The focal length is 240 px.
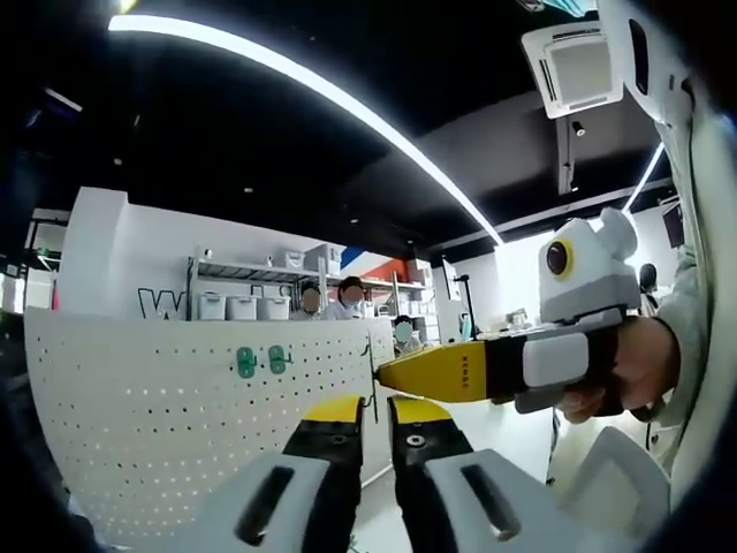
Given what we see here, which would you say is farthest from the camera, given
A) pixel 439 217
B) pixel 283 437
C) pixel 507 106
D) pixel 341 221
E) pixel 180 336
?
pixel 439 217

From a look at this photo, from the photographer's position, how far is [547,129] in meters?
1.991

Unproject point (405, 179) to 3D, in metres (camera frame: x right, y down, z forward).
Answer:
(0.440, -1.366, 3.038)

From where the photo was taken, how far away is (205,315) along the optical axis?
1.727 m

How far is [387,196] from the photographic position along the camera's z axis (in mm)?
3379

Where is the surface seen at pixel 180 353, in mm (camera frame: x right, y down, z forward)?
(-236, 87, 220)

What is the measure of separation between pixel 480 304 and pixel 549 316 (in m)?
5.753

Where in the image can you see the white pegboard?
(151, 403)

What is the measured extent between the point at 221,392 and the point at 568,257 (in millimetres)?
381

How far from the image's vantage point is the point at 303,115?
1.806m

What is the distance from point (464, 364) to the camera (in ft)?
0.290

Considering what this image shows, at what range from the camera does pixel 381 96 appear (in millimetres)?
1727

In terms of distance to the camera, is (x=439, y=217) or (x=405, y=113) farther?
(x=439, y=217)

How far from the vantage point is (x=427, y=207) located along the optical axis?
12.578 feet

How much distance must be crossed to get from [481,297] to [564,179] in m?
3.311

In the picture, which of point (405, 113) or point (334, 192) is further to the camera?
point (334, 192)

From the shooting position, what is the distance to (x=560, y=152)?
7.776 feet

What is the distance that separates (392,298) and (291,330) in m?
3.798
